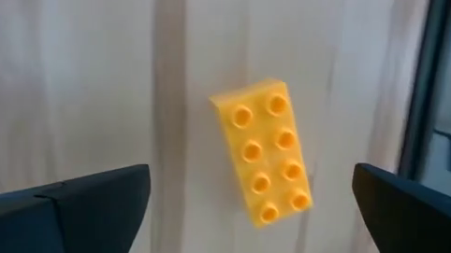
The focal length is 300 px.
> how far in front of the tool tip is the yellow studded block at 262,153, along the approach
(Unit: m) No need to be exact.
0.02 meters along the approach axis.
